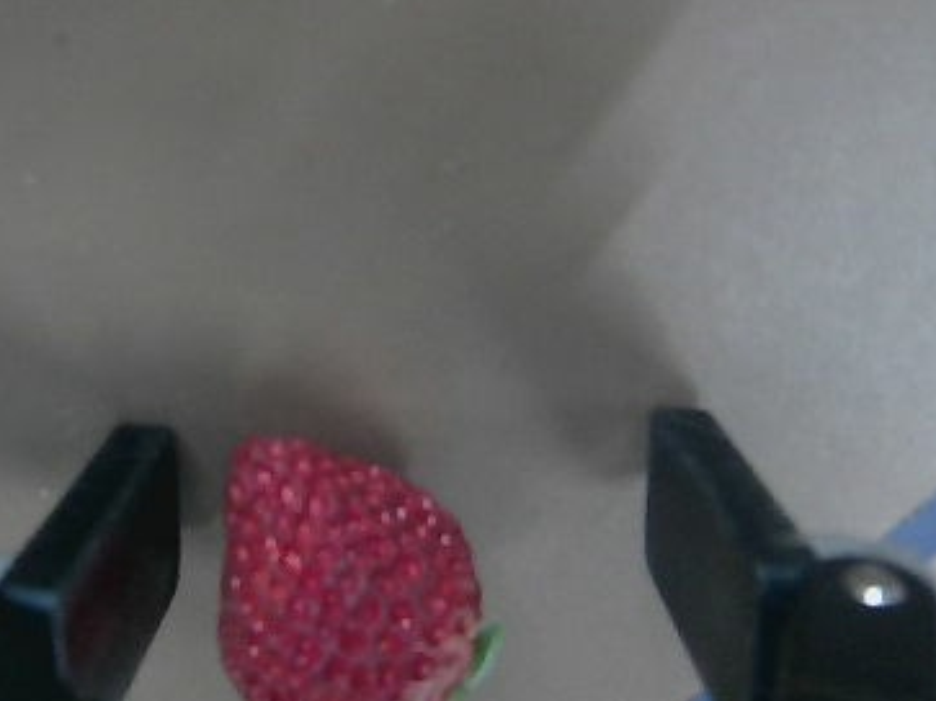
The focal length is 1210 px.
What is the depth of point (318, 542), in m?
0.129
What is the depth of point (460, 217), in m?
0.127
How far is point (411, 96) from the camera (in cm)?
11.9
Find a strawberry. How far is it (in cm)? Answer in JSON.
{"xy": [354, 635], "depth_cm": 12.7}
